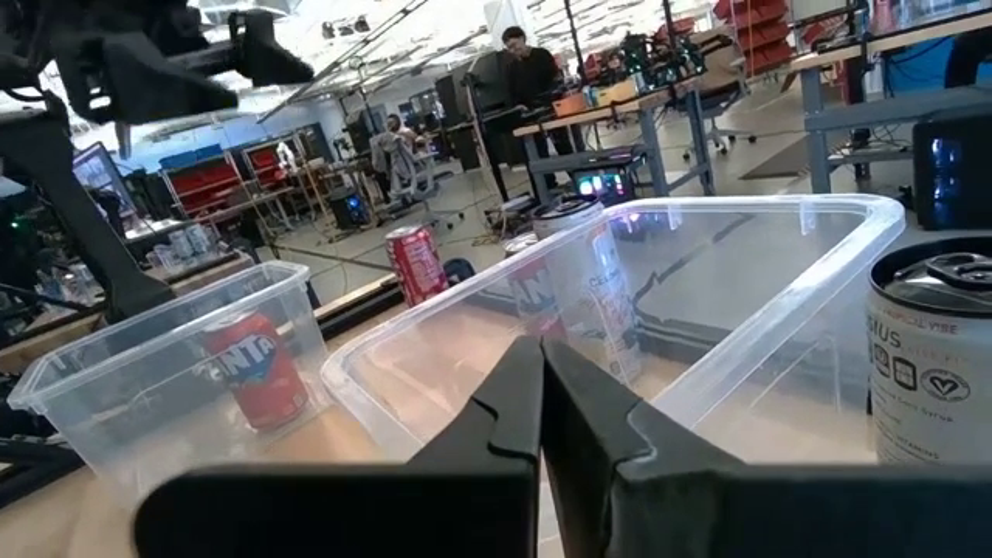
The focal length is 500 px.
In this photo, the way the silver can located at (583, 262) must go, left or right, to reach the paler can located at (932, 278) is right.
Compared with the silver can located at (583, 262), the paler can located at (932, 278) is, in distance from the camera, closer.
